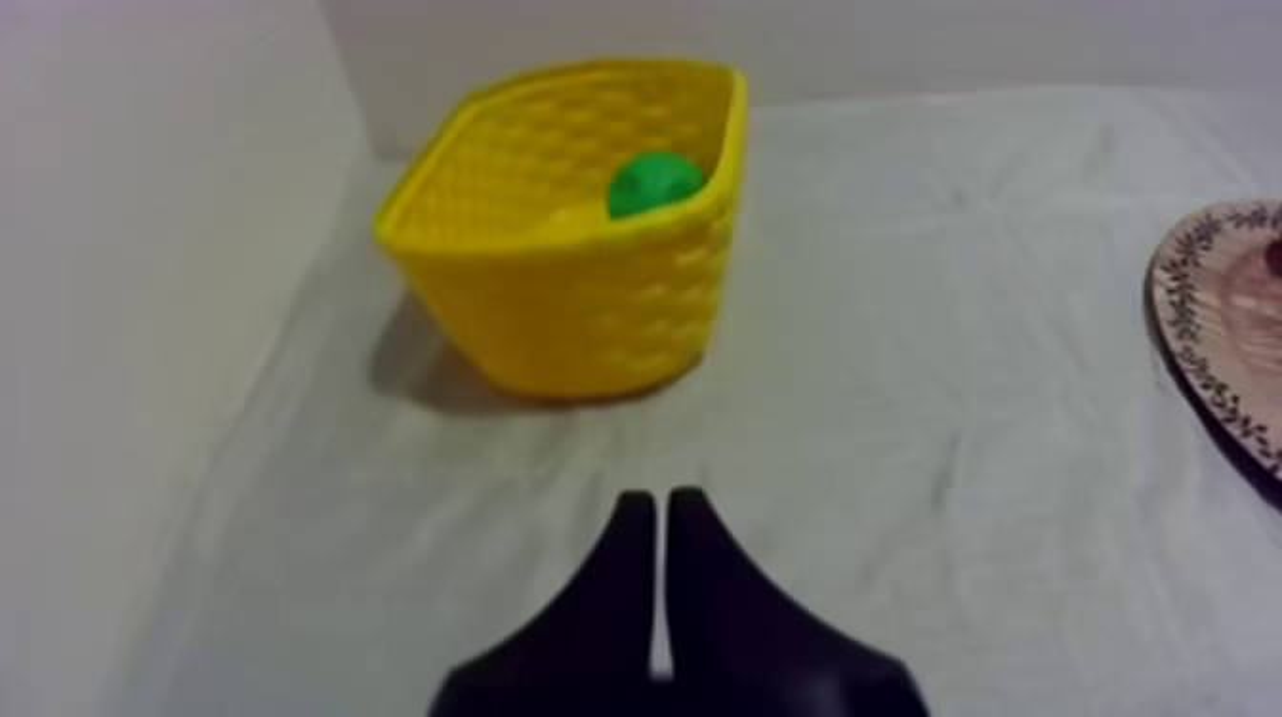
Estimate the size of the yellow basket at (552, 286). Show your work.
Real span ≈ 18.8 cm
Opposite edges: (374, 230), (733, 230)
Span in the image = 733 - 374 = 359 px
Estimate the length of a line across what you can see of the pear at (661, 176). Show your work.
Real span ≈ 6.1 cm
Opposite edges: (608, 193), (696, 166)
Span in the image = √((696 - 608)² + (193 - 166)²) = 92 px
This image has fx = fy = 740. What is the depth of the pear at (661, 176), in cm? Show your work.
Depth = focal length × real span / span in the image = 740 × 6.1 / 92 = 49.1 cm
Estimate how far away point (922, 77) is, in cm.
62.3
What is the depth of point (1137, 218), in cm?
44.5
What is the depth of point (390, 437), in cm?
42.1
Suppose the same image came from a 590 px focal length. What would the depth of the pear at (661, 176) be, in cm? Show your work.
Depth = focal length × real span / span in the image = 590 × 6.1 / 92 = 39.1 cm
